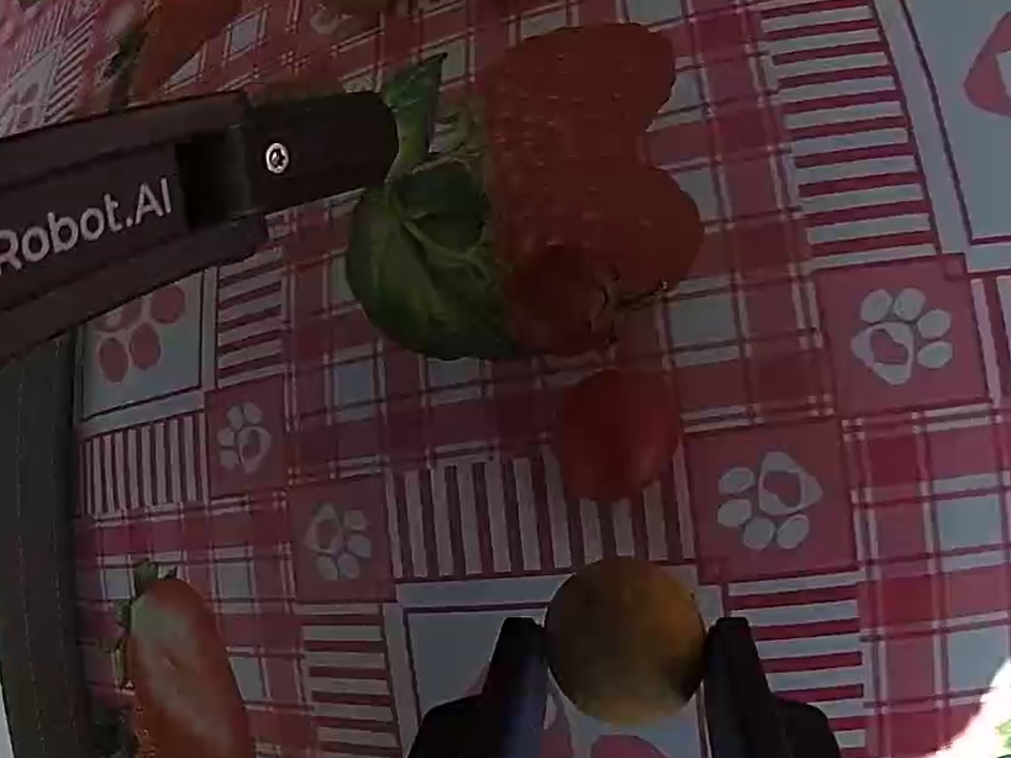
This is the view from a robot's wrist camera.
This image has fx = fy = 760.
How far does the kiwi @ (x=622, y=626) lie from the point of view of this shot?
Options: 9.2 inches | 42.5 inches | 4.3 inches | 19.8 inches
4.3 inches
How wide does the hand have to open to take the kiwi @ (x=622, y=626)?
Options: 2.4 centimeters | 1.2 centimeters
2.4 centimeters
